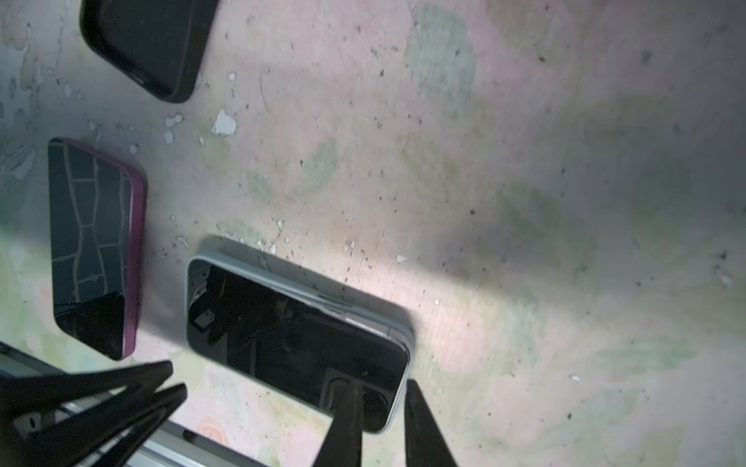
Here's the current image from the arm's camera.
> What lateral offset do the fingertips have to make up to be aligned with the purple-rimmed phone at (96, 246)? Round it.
Roughly 20 cm to the left.
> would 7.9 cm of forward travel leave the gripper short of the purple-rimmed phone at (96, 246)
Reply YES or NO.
YES
